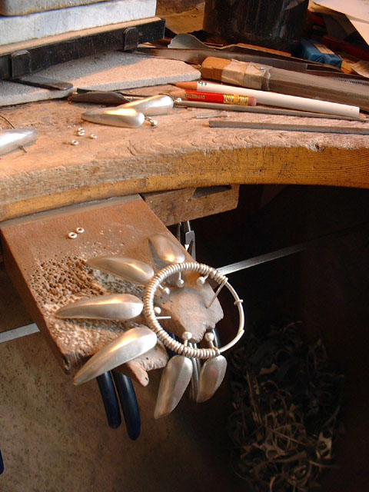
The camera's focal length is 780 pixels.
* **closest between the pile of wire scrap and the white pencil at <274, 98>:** The white pencil
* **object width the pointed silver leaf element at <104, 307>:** 1.5 centimetres
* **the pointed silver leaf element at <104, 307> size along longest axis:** 5.6 centimetres
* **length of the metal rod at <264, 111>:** 17.5 centimetres
